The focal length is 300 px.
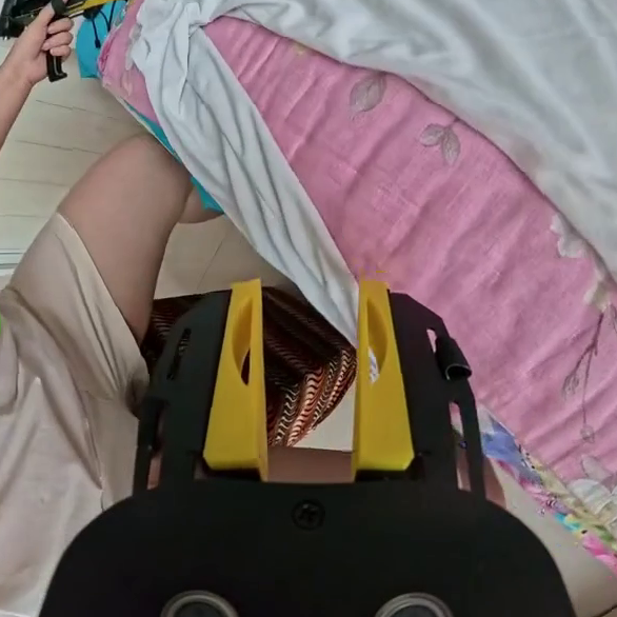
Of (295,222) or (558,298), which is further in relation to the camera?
(295,222)

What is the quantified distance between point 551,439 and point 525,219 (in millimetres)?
138

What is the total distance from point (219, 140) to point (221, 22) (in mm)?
135

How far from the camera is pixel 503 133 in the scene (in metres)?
0.120

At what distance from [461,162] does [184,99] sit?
0.278m

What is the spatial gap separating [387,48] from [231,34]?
17.0 centimetres

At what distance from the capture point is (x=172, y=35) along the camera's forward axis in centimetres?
23.0

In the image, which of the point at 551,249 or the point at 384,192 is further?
the point at 384,192

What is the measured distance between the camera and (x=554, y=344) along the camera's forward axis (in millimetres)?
132

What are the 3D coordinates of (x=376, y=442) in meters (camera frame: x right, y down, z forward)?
(0.016, 0.031, 0.065)

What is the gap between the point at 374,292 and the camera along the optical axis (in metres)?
0.106

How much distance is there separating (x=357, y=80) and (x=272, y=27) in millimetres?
103

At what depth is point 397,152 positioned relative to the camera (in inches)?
6.20

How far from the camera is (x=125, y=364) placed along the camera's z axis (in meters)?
0.374

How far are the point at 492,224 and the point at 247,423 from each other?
15.4cm

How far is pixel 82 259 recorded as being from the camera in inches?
12.89

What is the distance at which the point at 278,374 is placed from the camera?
1.703ft

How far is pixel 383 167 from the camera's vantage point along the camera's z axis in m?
0.164

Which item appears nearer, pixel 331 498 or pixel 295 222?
pixel 331 498

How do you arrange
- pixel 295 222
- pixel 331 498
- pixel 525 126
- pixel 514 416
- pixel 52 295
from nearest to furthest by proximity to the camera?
pixel 331 498, pixel 525 126, pixel 514 416, pixel 295 222, pixel 52 295

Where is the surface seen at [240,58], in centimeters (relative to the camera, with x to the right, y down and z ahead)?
(-6.1, -22.2, 20.3)

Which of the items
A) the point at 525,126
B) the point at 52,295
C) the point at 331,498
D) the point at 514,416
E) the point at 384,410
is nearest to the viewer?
the point at 331,498

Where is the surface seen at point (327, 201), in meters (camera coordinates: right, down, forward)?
(0.013, -0.072, 0.192)
